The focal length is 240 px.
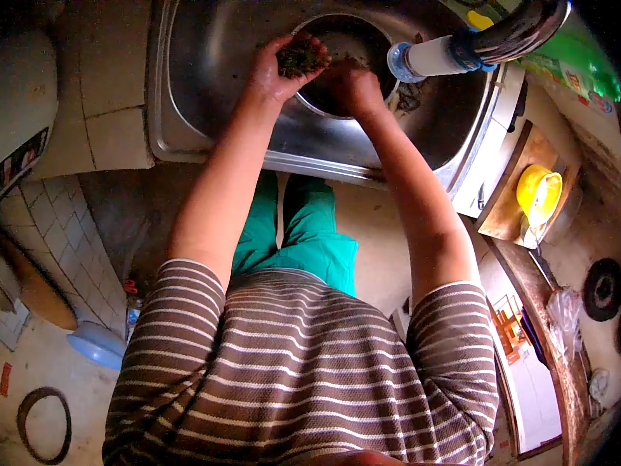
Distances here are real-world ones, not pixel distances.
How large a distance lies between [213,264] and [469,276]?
30.2 cm

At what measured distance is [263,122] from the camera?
284 mm

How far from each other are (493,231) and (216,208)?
77.3cm

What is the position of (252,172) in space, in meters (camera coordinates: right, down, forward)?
(-0.072, -0.078, 0.293)

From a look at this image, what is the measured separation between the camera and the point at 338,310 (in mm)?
272

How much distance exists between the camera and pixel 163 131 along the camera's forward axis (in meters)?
0.276

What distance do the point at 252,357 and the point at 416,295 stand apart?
0.200 m

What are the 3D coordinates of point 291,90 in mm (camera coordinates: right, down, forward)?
(-24, -206, 300)

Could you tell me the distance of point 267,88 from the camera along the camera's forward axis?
27.5 centimetres

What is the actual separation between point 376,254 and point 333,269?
3.860 ft

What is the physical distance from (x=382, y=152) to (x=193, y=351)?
33.8 centimetres

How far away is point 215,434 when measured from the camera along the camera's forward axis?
0.117 meters

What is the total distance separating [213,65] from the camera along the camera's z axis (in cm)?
31.0

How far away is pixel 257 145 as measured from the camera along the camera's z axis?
286 millimetres

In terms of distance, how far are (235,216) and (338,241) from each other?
0.418 metres

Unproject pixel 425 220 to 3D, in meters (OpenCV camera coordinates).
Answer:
(0.145, -0.017, 0.276)

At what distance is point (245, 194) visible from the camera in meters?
0.291

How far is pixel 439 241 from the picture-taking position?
25.5 cm
